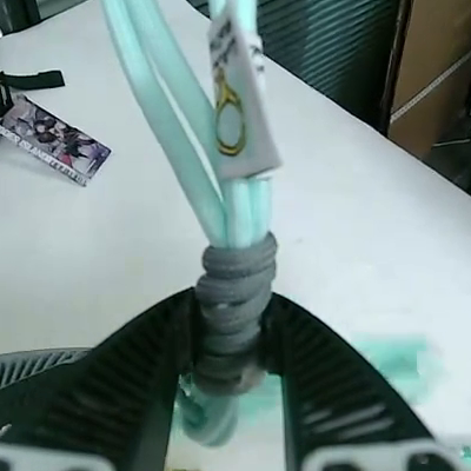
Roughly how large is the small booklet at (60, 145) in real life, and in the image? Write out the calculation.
Real size ~ 10.3 cm
Opposite edges: (7, 113), (98, 168)
Size in the image = sqrt((98 - 7)**2 + (168 - 113)**2) = 106 px
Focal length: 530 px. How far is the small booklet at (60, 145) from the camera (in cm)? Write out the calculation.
Distance = focal length * real size / size in the image = 530 * 10.3 / 106 = 51.5 cm
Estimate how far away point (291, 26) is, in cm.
99.0
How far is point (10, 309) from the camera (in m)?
0.427
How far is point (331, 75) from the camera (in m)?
1.178
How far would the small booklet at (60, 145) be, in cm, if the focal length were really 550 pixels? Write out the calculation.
Distance = focal length * real size / size in the image = 550 * 10.3 / 106 = 53.4 cm
